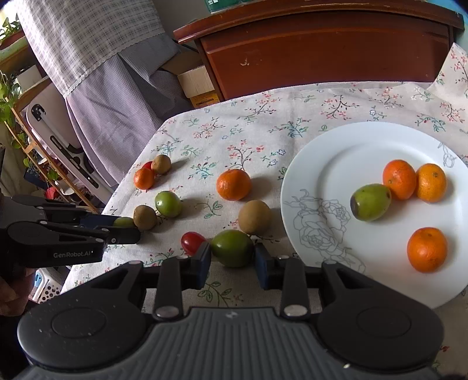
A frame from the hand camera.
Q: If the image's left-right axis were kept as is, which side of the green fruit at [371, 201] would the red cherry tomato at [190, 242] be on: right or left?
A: Left
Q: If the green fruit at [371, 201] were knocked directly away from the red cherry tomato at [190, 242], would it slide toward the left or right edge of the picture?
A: Right
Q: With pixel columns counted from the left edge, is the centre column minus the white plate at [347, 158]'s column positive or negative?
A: Negative
